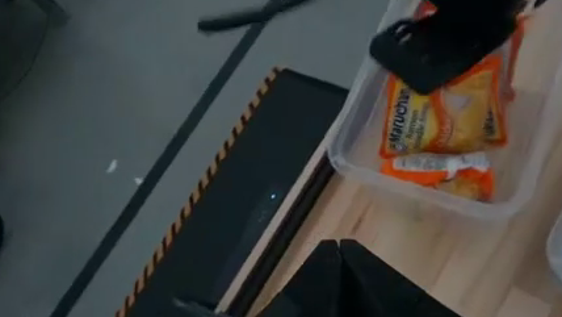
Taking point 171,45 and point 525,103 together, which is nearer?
point 525,103

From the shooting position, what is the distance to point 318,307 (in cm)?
6.7

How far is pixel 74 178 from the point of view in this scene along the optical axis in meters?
1.923

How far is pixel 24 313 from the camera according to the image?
170.4cm

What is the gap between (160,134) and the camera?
186.5cm

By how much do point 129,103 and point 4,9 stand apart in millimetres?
1246

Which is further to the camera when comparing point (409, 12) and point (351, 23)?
point (351, 23)

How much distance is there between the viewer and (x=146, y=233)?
167.8cm

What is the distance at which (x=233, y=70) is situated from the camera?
1.885m

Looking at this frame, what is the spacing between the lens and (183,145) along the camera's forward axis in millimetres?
1799

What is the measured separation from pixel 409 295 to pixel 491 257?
0.444 m

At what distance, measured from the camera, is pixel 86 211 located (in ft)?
5.982

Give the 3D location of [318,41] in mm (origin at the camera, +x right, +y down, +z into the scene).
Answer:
(158, -482, 1798)

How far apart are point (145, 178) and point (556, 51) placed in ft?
5.156

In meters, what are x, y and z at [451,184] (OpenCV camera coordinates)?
(0.166, 0.026, 0.405)

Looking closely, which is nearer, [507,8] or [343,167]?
[507,8]

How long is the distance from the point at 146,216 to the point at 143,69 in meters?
0.750

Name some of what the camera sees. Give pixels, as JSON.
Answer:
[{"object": "black-and-orange striped strip", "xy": [212, 172]}]
